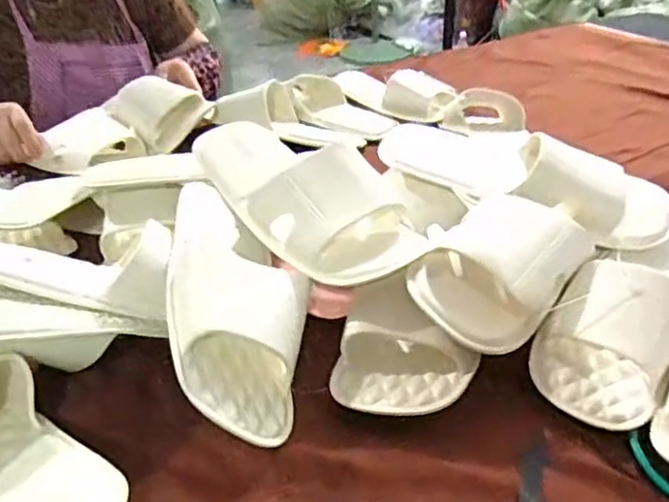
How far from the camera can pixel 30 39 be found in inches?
39.57

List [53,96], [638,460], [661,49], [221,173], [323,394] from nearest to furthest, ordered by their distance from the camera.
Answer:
[638,460] → [323,394] → [221,173] → [53,96] → [661,49]

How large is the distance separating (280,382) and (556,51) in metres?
1.018

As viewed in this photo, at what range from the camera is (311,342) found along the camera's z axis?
557 mm

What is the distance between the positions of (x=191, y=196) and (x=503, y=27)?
8.019 ft

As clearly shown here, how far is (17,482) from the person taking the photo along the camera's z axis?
0.425m

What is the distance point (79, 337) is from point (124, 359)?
56 millimetres

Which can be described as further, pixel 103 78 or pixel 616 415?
pixel 103 78

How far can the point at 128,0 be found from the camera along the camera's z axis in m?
1.087

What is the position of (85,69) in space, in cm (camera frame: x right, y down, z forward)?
(-40.2, -29.4, 104.1)

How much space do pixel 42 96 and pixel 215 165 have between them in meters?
0.535

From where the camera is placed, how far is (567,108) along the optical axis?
3.307 feet

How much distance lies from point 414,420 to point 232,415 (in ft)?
0.435

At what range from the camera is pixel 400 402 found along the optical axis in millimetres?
482

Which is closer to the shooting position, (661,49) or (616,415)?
(616,415)

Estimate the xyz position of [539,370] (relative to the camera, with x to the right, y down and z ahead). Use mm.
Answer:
(159, 93, 499)

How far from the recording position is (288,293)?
518 mm

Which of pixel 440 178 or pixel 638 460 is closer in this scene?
pixel 638 460

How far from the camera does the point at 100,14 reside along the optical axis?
1059 millimetres

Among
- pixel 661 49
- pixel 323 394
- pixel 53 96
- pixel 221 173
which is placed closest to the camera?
pixel 323 394

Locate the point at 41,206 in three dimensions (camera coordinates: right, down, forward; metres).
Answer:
(-0.295, -0.044, 0.648)

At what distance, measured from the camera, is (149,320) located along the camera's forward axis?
52.0 cm

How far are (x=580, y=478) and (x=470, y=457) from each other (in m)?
0.075
